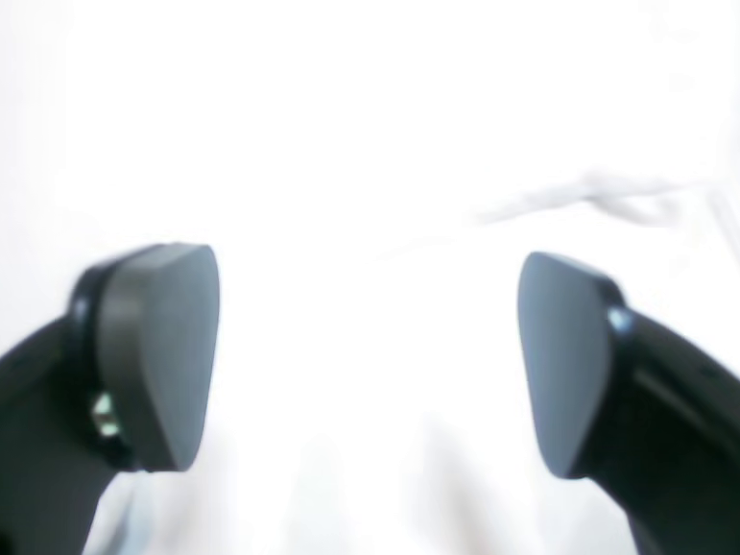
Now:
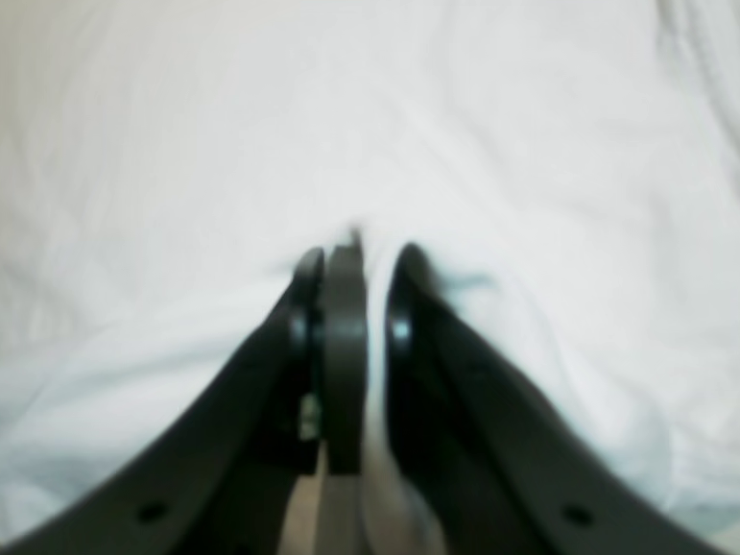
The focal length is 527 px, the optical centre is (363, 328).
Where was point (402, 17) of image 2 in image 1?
out of view
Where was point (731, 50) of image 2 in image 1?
out of view
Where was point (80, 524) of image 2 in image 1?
on the gripper
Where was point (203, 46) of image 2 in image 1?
out of view
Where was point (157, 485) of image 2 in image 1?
on the gripper
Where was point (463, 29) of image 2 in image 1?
out of view
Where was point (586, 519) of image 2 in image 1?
on the gripper
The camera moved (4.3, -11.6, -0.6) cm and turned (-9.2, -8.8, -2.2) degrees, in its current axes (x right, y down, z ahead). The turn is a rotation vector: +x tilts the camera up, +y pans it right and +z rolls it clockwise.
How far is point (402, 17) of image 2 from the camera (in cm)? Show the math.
In image 1: out of view, so can't triangulate
Depth by eye ≈ 22.3 cm
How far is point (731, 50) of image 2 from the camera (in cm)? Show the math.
In image 1: out of view, so can't triangulate
Depth by eye ≈ 17.0 cm
